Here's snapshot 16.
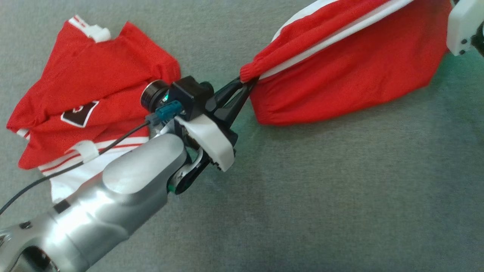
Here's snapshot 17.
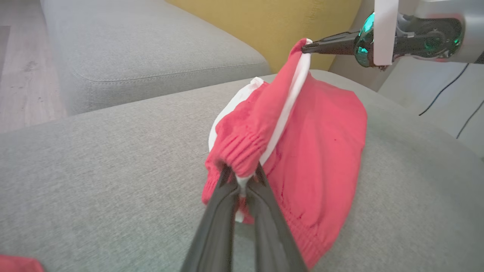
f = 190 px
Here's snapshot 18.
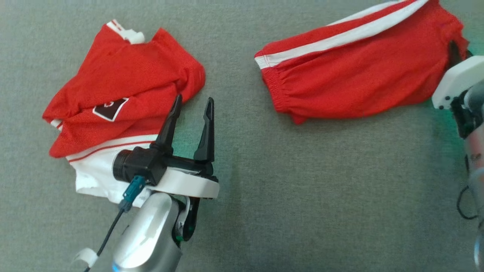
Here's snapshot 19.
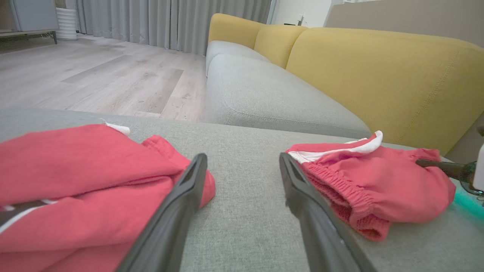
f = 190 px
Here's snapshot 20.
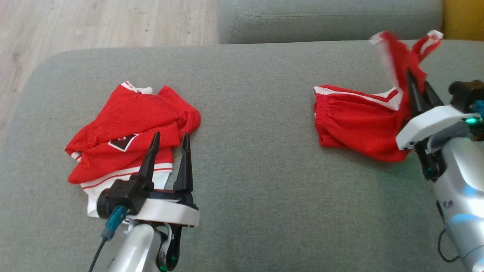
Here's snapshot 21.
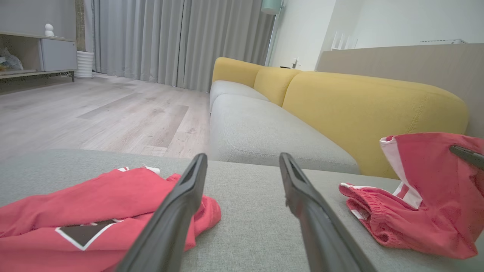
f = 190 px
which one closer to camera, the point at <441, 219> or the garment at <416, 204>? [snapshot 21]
The point at <441, 219>.
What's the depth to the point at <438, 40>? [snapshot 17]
182 millimeters.
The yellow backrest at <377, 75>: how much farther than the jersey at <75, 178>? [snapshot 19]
579 millimeters.
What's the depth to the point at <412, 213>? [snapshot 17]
189 millimeters.
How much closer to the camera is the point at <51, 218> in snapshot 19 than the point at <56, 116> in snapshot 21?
1169 millimeters.
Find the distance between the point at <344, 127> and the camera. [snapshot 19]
598 millimeters.
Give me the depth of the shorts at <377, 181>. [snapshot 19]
183 millimeters.
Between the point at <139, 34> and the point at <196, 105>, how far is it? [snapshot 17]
358 millimeters.
